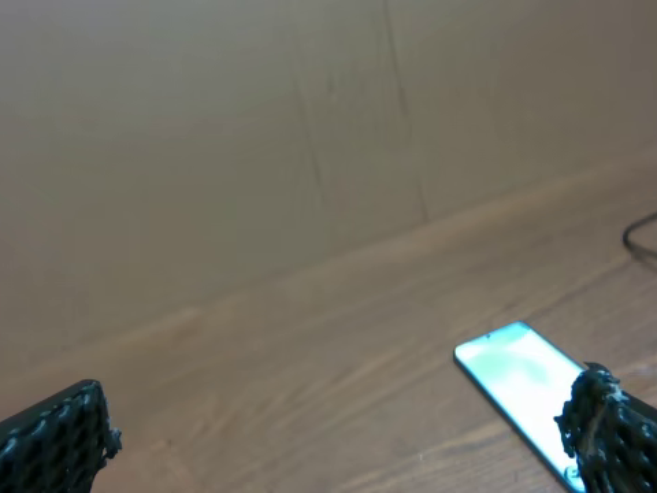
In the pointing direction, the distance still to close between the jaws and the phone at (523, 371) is 21.0 cm.
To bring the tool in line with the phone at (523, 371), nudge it right.
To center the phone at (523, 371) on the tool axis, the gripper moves 16.2 cm right and 17.8 cm down.
